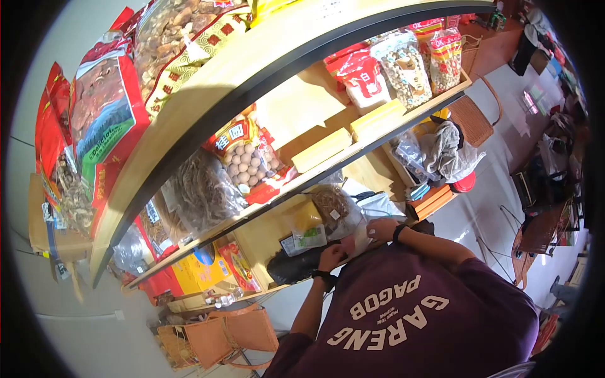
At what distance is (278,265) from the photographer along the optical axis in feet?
3.006

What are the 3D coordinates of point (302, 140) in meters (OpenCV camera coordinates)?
(0.004, -0.132, 0.552)

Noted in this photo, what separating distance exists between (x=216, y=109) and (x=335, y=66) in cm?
33.6

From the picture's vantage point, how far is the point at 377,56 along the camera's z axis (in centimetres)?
37.9

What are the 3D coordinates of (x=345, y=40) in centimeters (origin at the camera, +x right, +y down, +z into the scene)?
(4.9, -16.5, 17.0)

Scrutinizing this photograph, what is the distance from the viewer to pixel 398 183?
0.822 m

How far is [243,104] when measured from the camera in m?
0.212

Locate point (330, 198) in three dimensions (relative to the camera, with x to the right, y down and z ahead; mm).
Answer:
(131, 60, 861)

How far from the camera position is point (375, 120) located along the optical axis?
0.418 meters

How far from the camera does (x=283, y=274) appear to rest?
902 mm

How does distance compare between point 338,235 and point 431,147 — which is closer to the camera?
point 431,147

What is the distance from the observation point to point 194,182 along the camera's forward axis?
0.493m

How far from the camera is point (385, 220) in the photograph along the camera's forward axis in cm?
61.2

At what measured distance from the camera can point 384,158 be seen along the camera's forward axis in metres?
0.831

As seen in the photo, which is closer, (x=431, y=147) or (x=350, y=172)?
(x=431, y=147)

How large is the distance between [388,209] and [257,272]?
74.4cm

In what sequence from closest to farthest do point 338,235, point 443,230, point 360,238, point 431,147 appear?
1. point 431,147
2. point 360,238
3. point 338,235
4. point 443,230

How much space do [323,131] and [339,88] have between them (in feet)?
0.454

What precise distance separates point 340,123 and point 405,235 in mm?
385

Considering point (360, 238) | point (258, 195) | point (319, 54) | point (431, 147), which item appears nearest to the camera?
point (319, 54)

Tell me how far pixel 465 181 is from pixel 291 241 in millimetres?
865

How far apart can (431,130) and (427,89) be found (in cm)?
24.3

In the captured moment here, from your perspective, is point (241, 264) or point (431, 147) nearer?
point (431, 147)
